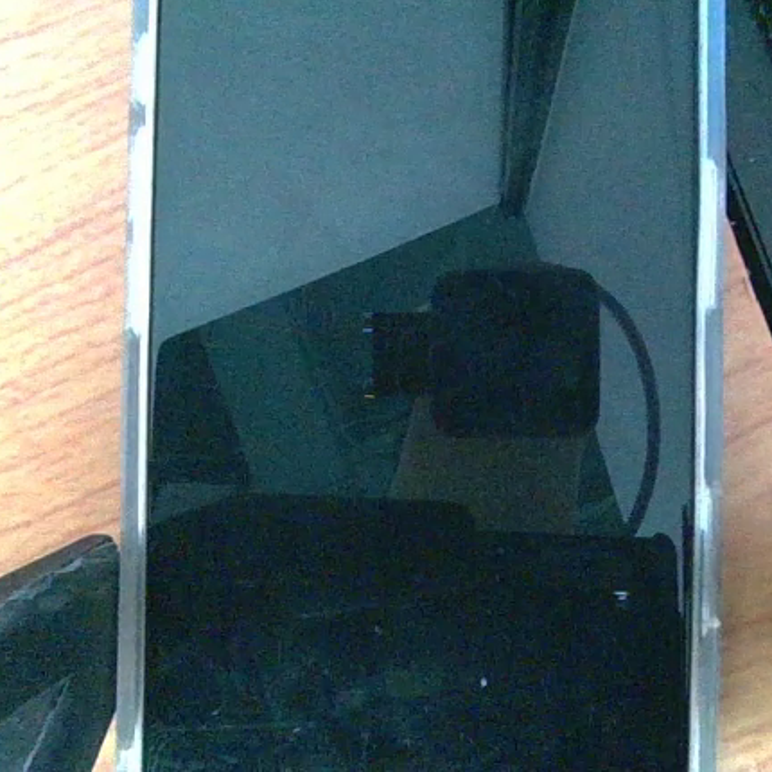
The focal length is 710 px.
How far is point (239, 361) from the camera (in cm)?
8.9
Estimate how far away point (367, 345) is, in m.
0.089
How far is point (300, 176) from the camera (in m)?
0.090
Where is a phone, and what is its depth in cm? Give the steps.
Position in the image: (426, 139)
Opposite edges: (129, 337), (719, 342)
Apparent span = sqrt((719 - 129)^2 + (342 - 337)^2) = 590 px
Actual span ≈ 7.6 cm
Depth = focal length * actual span / apparent span = 710 * 7.6 / 590 = 9.1 cm
